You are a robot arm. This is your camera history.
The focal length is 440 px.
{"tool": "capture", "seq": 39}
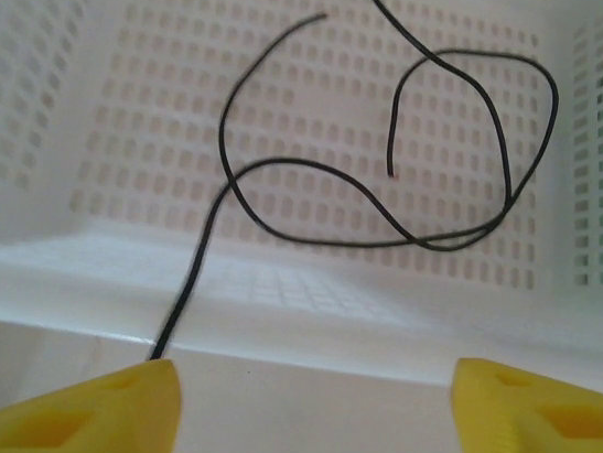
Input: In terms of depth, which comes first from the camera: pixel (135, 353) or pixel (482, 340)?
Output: pixel (482, 340)
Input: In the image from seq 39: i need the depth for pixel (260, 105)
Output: Looks like 237 mm.
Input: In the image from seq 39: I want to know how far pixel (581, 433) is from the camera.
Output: Estimated at 72 mm.
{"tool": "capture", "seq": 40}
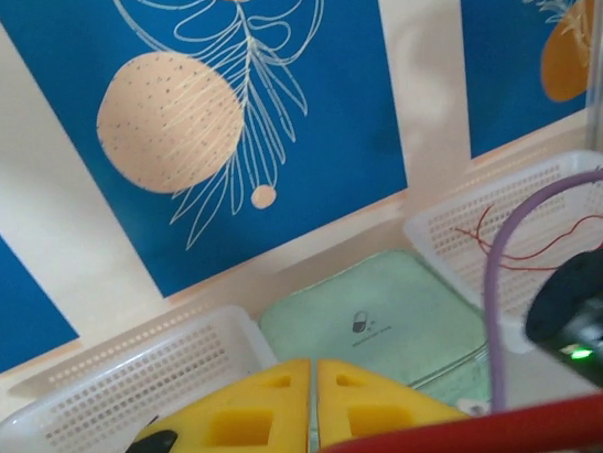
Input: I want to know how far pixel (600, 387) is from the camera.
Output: Around 199 mm.
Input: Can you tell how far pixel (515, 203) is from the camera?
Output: 710 mm from the camera.
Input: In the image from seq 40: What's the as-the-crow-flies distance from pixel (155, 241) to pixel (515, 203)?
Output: Approximately 568 mm.
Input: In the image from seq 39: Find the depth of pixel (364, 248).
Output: I'd say 233 mm.
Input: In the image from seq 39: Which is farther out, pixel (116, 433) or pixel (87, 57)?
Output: I'd go with pixel (87, 57).
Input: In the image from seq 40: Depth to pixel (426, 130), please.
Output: Looks like 667 mm.
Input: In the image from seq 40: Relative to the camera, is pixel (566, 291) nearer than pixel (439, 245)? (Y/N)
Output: Y
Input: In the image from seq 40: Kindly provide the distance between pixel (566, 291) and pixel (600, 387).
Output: Best guess: 47 mm.
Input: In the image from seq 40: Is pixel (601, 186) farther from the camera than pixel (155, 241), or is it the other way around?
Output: That would be pixel (601, 186).
